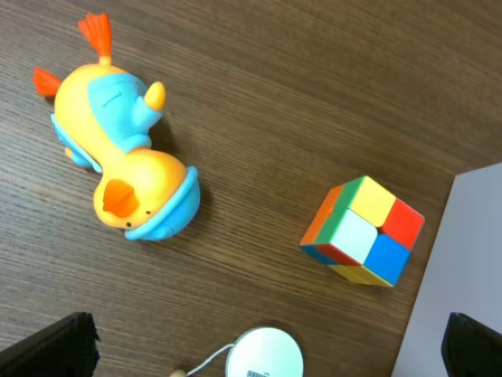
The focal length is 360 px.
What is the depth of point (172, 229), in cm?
19.9
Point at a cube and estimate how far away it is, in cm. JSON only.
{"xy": [361, 235], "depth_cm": 21.5}
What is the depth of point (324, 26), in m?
0.292
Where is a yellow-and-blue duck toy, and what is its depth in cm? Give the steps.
Pixel: (148, 194)
Endpoints: (89, 64), (167, 236)
Size in pixels = sqrt((167 - 89)^2 + (236 - 64)^2) = 189 px
True size ≈ 10.0 cm
Depth = focal length * true size / size in pixels = 360 * 10.0 / 189 = 19.0 cm
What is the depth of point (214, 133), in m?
0.251
